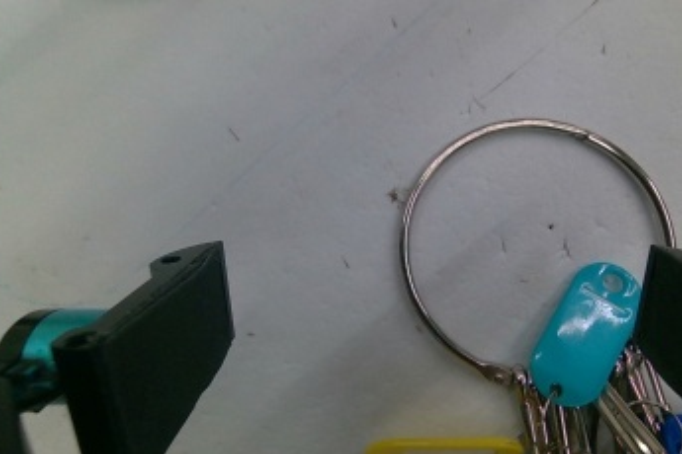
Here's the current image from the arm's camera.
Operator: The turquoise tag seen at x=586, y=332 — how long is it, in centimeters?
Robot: 4.6
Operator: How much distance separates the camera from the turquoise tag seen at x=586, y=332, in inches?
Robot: 5.1
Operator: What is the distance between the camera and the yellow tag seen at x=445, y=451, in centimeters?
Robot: 13.4
